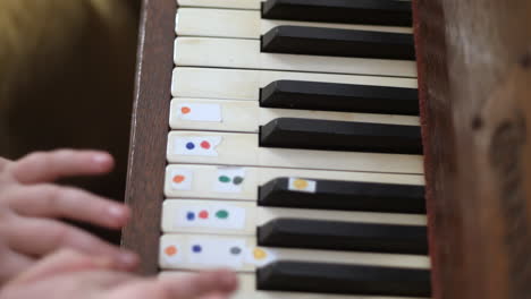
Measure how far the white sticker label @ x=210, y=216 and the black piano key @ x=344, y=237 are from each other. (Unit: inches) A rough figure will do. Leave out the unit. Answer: 3
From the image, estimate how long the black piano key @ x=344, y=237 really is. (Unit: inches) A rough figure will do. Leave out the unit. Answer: 4
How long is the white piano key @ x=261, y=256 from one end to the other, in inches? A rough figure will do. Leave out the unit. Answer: 6
